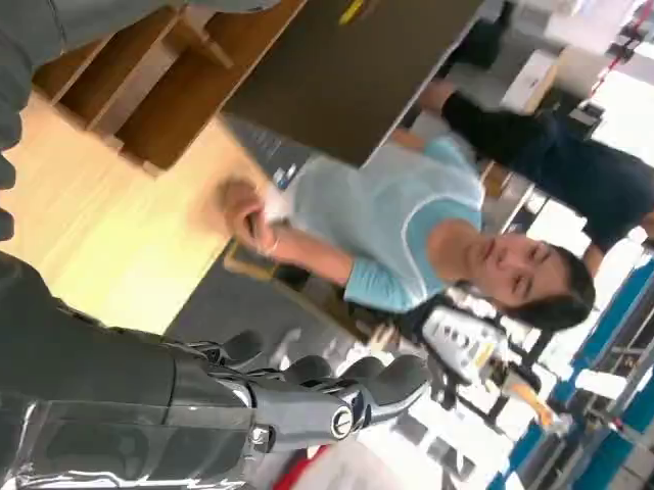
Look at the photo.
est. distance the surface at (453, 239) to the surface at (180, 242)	55.7 cm
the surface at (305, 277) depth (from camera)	314.7 cm
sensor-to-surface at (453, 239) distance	91.6 cm
